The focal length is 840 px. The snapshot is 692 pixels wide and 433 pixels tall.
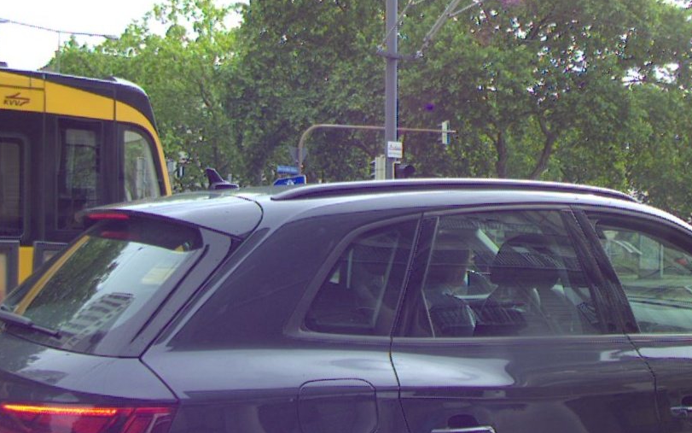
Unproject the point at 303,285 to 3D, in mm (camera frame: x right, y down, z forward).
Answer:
(-115, 175, 2214)

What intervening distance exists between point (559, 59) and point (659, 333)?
1479 inches

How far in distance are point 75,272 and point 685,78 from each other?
44577 millimetres

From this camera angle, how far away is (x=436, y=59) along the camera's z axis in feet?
117

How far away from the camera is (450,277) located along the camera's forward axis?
3748mm

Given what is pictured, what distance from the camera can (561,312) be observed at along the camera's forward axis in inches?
110

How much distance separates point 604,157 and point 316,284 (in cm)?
5007

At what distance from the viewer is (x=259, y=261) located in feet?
7.28

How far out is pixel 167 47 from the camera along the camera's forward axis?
53.0 metres

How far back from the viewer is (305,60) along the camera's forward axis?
4685cm

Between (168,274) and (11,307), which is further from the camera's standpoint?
(11,307)

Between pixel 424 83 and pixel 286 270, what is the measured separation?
36.6 meters

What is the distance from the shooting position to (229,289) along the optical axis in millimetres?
2168

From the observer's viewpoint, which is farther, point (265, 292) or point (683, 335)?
point (683, 335)

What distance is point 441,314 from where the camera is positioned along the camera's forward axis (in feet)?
11.9

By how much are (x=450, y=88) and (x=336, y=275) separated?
115 feet

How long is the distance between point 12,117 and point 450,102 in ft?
101

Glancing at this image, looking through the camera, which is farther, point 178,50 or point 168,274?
point 178,50

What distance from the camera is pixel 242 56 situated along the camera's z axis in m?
45.4

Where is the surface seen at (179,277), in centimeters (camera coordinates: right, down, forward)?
(-40, 14, 202)

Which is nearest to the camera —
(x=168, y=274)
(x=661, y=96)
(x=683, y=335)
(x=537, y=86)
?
(x=168, y=274)

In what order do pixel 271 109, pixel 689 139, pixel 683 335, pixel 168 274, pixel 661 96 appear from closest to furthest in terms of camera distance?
pixel 168 274 → pixel 683 335 → pixel 661 96 → pixel 689 139 → pixel 271 109

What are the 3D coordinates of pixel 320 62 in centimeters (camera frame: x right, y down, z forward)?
(-143, -806, 4614)
